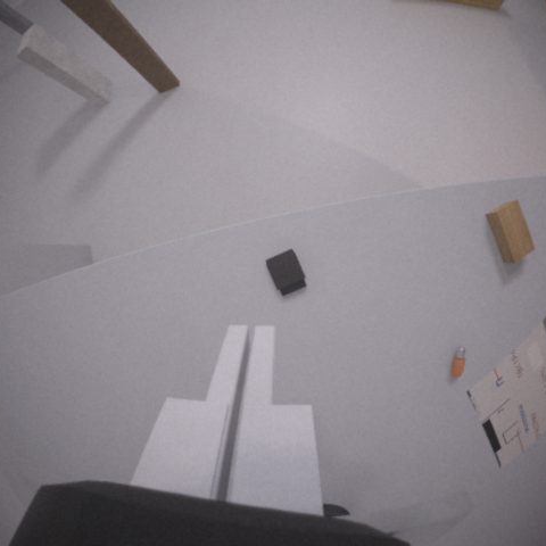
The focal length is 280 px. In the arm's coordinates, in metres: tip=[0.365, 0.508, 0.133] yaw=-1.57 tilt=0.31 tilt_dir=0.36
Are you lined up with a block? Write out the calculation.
Block: at (511, 231)
Spot straight below the gripper: (289, 289)
Error right in the image ~ 0.260 m
Error up in the image ~ 0.070 m
Image right, in the arm's axes = (cos(yaw), sin(yaw)) = (cos(-1.57), sin(-1.57)) = (0.001, -1.000)
Image up, in the arm's axes = (-sin(yaw), cos(yaw)) = (1.000, 0.001)
Move = error right * image right + error up * image up = 0.260 * (0.001, -1.000) + 0.070 * (1.000, 0.001) = (0.070, -0.260) m
New position = tip + move = (0.365, 0.508) + (0.070, -0.260) = (0.435, 0.248) m
Distance to move = sqrt(0.070**2 + (-0.260)**2) = 0.269 m
Lined up (within 0.02 m)? 0.269 >= 0.02, so no
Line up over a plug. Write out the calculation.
Plug: at (286, 272)
Spot straight below the gripper: (289, 289)
Error right in the image ~ -0.003 m
Error up in the image ~ 0.018 m
Image right, in the arm's axes = (cos(yaw), sin(yaw)) = (cos(-1.57), sin(-1.57)) = (0.001, -1.000)
Image up, in the arm's axes = (-sin(yaw), cos(yaw)) = (1.000, 0.001)
Move = error right * image right + error up * image up = -0.003 * (0.001, -1.000) + 0.018 * (1.000, 0.001) = (0.018, 0.003) m
New position = tip + move = (0.365, 0.508) + (0.018, 0.003) = (0.383, 0.511) m
Distance to move = sqrt(0.018**2 + 0.003**2) = 0.018 m
Lined up before the move (within 0.02 m)? 0.018 < 0.02, so yes
